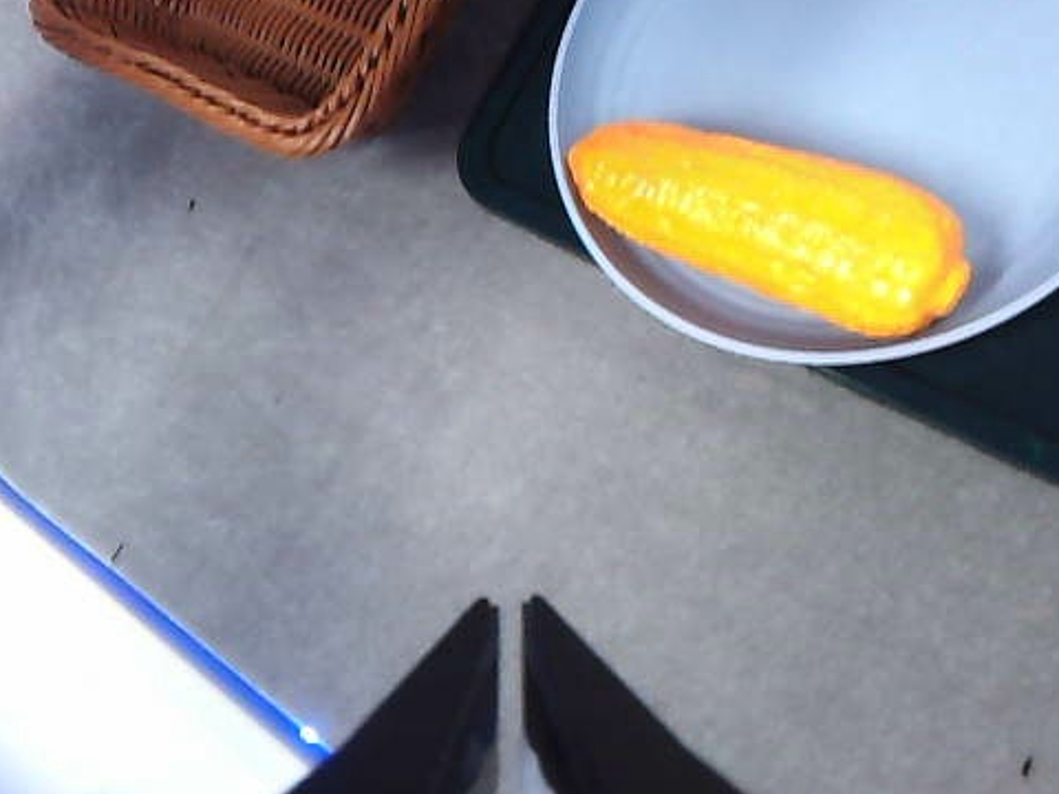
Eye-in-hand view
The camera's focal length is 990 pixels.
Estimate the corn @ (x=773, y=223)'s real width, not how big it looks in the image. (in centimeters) 4.5cm
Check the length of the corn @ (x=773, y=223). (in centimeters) 13.5cm
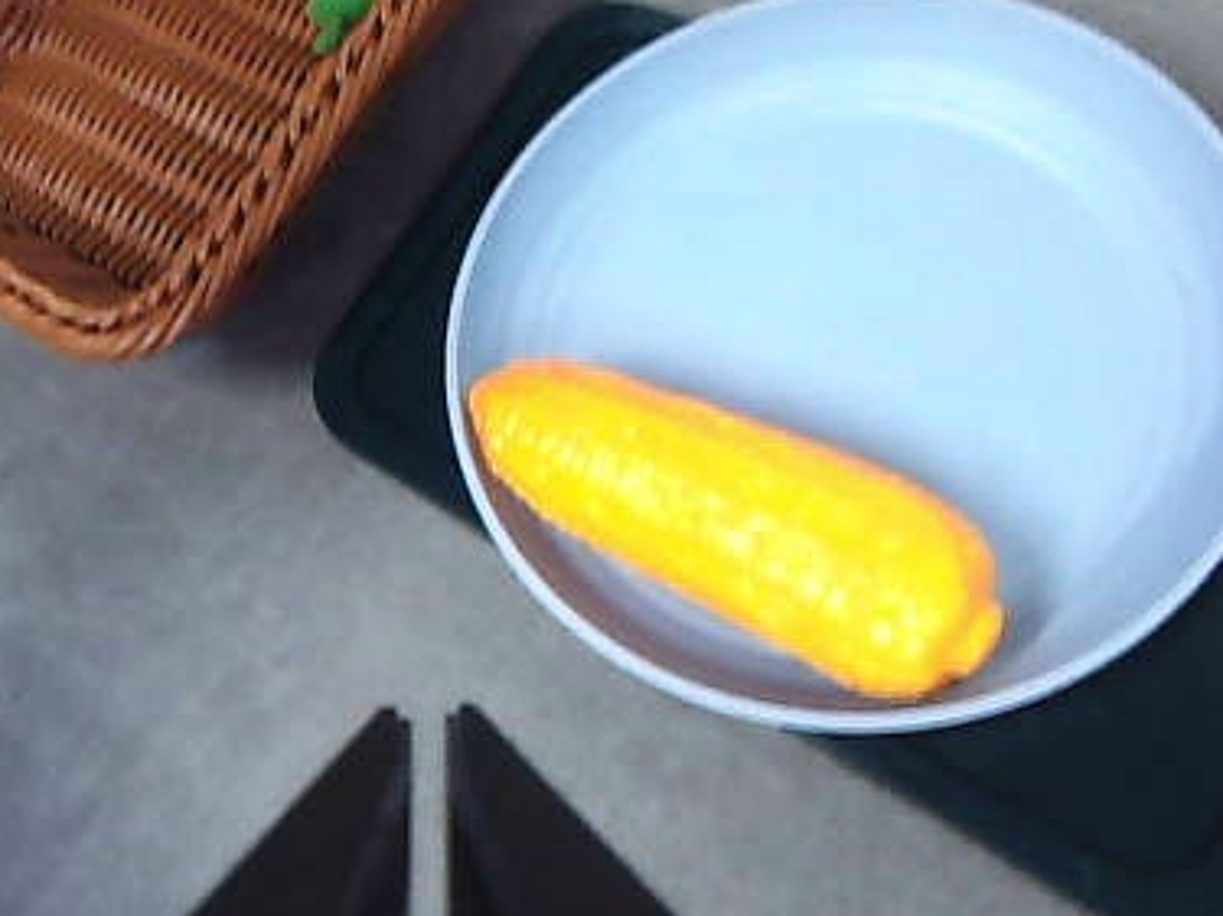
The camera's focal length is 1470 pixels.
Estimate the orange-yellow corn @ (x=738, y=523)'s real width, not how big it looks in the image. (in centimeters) 4.5cm
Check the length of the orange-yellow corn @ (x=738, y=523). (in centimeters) 13.7cm
